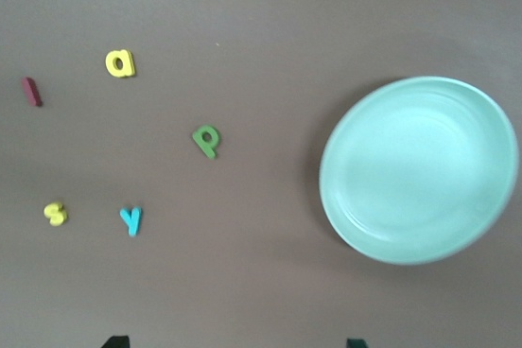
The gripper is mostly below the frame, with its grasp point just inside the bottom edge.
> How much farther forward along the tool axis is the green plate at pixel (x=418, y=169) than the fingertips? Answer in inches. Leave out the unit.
9.4
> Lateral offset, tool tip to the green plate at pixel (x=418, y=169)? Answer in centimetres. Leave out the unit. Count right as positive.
+17.8
